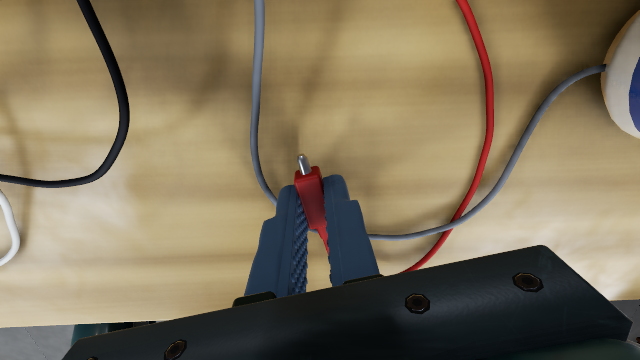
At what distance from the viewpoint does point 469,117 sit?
15.6 cm

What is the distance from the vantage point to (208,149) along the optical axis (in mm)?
161

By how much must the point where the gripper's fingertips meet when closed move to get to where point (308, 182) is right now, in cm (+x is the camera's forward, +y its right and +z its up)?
(-1.8, -0.3, 0.7)

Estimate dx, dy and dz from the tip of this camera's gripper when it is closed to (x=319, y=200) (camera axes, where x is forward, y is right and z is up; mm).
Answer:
(-13, 2, -1)

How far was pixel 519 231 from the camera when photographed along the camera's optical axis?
19.1 centimetres

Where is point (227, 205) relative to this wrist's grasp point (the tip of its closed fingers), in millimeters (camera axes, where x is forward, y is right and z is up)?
(24, -54, -7)

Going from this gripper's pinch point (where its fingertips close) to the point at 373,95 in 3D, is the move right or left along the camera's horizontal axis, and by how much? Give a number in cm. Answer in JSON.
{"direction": "right", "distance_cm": 3.1}

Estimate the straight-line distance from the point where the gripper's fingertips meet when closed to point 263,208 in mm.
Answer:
42

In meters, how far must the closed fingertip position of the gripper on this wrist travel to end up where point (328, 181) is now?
0.015

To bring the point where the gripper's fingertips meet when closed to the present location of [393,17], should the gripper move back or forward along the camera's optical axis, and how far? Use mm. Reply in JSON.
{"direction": "back", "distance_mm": 18}

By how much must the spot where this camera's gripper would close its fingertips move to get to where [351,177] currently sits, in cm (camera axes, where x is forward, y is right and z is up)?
(1.8, 2.1, 1.0)

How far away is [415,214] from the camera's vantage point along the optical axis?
18.3cm

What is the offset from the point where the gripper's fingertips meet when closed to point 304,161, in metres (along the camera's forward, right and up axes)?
(-0.018, -0.005, 0.017)

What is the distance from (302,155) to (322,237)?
0.156ft

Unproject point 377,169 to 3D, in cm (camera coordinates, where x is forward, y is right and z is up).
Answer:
(16.8, 3.4, 0.6)

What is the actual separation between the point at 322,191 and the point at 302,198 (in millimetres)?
10

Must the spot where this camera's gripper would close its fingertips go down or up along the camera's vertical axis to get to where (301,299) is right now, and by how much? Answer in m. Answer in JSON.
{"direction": "down", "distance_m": 0.018}

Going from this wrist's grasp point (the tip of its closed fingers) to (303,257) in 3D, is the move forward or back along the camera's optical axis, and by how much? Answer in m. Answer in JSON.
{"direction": "back", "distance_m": 0.038}

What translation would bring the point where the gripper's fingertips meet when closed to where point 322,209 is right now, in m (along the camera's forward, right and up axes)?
(-0.011, 0.004, -0.006)
